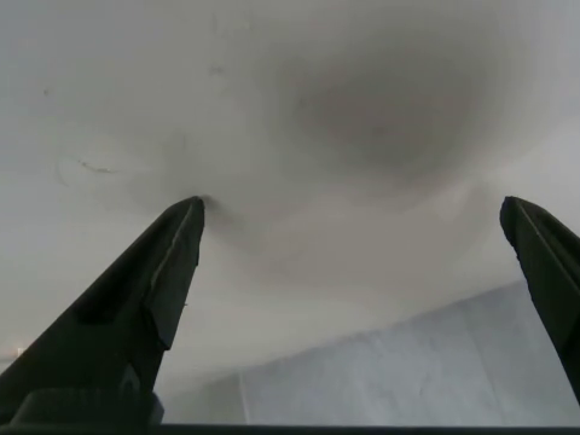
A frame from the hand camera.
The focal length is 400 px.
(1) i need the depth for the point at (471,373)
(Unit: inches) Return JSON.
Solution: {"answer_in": 24.1}
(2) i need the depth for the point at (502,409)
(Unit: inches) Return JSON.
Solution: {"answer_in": 22.6}
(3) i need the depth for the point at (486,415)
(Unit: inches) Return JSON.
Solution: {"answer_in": 23.2}
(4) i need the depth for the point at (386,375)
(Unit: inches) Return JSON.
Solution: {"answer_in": 27.8}
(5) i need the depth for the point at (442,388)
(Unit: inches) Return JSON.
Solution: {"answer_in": 25.2}
